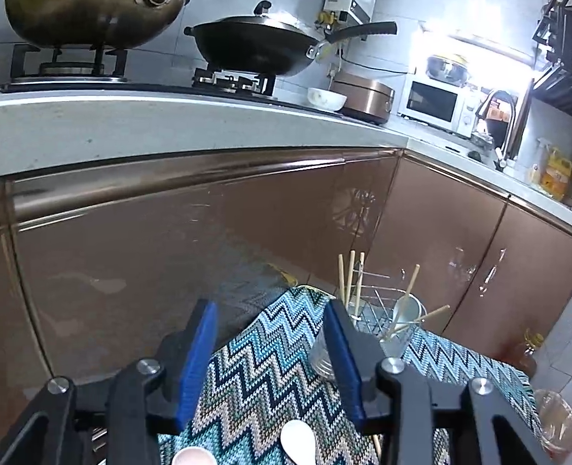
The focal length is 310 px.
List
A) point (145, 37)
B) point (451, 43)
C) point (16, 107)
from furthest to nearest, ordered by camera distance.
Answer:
1. point (451, 43)
2. point (145, 37)
3. point (16, 107)

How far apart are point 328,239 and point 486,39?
152.4 centimetres

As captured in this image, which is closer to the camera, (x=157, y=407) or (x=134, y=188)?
(x=157, y=407)

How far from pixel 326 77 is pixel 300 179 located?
1310 millimetres

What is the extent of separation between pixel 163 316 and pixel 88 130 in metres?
0.227

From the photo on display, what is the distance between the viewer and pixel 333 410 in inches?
15.10

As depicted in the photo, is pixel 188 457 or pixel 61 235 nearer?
pixel 61 235

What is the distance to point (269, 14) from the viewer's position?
99.6 cm

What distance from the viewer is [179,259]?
310 millimetres

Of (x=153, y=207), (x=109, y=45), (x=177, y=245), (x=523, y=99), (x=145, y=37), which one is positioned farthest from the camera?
(x=523, y=99)

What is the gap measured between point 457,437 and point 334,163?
53.5 cm

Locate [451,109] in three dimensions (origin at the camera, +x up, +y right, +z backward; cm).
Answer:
(63.1, 87.4, -137.2)

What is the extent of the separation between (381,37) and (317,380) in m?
1.764

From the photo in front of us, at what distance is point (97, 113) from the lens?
0.546 feet

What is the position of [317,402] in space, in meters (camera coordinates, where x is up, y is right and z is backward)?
(-0.240, 0.047, -0.392)

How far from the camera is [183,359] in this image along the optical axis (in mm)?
83

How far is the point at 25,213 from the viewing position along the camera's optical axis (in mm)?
151

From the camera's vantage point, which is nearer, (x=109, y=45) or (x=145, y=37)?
(x=109, y=45)

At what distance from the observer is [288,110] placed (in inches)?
15.72

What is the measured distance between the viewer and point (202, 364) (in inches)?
3.62

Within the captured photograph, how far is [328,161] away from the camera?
534mm

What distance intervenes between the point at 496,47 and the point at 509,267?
3.844 feet

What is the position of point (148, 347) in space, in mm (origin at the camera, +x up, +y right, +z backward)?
(-136, -159, -322)
